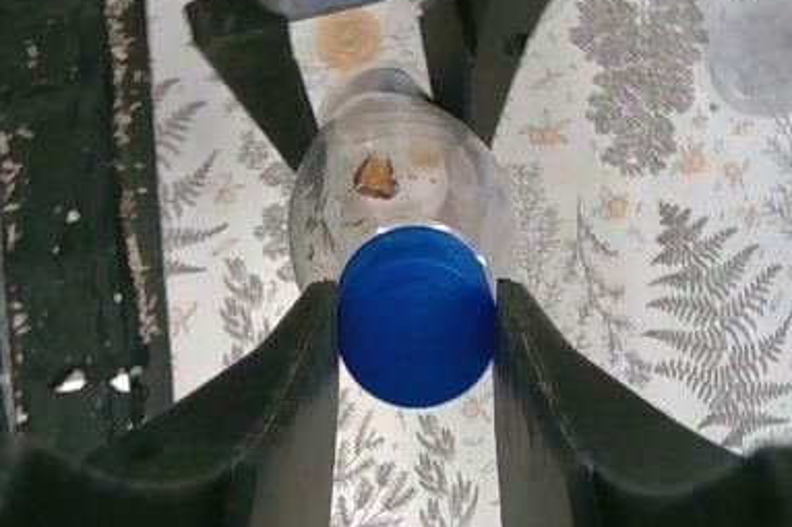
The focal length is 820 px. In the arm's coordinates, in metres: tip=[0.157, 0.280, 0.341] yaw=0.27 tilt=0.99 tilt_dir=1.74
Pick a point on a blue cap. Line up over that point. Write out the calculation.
Blue cap: at (416, 306)
Spot straight below the gripper: (421, 297)
Offset right in the image ≈ -0.002 m
Offset up in the image ≈ -0.001 m
Image right, in the arm's axes = (cos(yaw), sin(yaw)) = (cos(0.27), sin(0.27)) = (0.964, 0.267)
Image up, in the arm's axes = (-sin(yaw), cos(yaw)) = (-0.267, 0.964)
Move = offset right × image right + offset up × image up = -0.002 × (0.964, 0.267) + (-0.001) × (-0.267, 0.964) = (-0.002, -0.001) m
New position = tip + move = (0.157, 0.280) + (-0.002, -0.001) = (0.155, 0.279) m
Distance to move = √((-0.002)² + (-0.001)²) = 0.002 m
Lined up already (within 0.02 m)? 0.002 < 0.02, so yes
